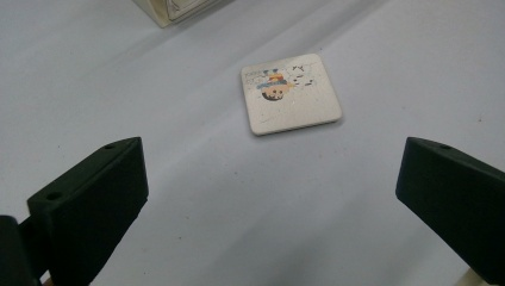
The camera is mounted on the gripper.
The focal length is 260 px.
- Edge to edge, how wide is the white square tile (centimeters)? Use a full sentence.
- Side to side, the width of the white square tile is about 5.8 cm.
